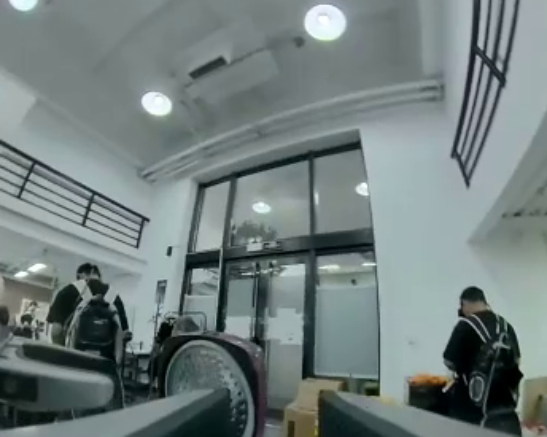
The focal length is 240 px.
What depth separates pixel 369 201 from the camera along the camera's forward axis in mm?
3344

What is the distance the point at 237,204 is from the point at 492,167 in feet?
13.028

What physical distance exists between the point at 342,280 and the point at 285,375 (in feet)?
5.246

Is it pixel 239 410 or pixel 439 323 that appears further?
pixel 439 323

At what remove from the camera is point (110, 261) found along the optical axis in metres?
4.078

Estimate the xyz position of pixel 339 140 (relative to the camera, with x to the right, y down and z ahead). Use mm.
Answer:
(1110, -1358, 4089)

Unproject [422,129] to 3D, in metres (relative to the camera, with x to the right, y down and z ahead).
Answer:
(2.218, -1.446, 3.344)

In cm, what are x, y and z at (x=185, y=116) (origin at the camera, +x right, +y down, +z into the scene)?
(-174.2, -209.0, 470.2)

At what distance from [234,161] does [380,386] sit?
439.0 cm

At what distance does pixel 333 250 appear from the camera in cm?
343.7

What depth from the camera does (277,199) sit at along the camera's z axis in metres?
4.326

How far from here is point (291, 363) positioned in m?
2.925

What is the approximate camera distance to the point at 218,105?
460.2 centimetres

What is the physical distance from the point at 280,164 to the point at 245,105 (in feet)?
4.336

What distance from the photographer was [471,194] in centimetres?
235.7

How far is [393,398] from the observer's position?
6.614 ft

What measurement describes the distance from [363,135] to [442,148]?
122.9 centimetres

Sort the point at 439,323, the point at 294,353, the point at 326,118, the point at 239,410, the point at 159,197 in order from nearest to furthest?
the point at 239,410 → the point at 439,323 → the point at 294,353 → the point at 326,118 → the point at 159,197

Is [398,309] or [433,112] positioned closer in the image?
[398,309]

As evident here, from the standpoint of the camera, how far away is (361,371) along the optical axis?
8.245 ft

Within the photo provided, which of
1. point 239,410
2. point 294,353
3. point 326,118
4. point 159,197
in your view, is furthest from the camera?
point 159,197

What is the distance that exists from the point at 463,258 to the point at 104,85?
20.820 feet

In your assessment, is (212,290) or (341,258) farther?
(212,290)
